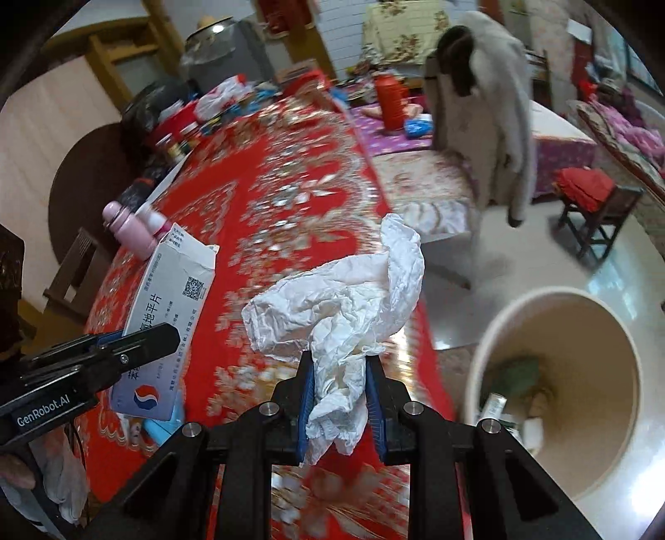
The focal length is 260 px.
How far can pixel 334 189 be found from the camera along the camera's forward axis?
36.7cm

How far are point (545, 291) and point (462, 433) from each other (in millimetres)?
268

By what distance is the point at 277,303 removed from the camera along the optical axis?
141 millimetres

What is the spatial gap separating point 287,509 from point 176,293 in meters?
0.192

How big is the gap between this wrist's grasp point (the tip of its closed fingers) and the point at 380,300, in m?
0.042

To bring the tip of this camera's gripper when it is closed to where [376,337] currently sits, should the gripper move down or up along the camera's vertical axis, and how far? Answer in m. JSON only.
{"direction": "up", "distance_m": 0.018}

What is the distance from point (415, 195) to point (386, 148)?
0.460 meters

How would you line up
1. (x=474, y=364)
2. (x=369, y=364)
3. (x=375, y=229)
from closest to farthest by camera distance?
(x=369, y=364), (x=474, y=364), (x=375, y=229)

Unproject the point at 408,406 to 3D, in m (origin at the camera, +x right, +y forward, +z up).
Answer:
(0.024, 0.077, -0.037)

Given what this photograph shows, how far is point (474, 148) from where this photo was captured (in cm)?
59.9

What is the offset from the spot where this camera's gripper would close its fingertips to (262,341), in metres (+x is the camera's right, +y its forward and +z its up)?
(-0.043, 0.014, 0.010)

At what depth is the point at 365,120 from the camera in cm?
128.4

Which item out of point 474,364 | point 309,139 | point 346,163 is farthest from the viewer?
point 309,139

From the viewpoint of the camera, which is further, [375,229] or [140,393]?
[375,229]

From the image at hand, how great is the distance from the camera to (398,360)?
20.6 centimetres

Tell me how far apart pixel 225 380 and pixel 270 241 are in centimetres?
19.5

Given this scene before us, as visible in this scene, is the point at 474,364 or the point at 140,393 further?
the point at 474,364

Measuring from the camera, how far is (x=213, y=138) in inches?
29.44

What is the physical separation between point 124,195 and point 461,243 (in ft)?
5.355

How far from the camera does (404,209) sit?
2.349 feet

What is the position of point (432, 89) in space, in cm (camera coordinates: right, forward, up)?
(36.3, 67.3, 76.7)

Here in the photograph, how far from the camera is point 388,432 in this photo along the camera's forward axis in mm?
70

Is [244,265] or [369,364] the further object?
[244,265]

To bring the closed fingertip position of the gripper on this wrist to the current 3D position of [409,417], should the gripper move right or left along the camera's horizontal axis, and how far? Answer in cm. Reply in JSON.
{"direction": "right", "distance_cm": 2.2}

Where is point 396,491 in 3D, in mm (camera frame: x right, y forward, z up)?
(46, 147, -147)

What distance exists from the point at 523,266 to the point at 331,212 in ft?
3.572

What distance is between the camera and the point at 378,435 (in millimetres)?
75
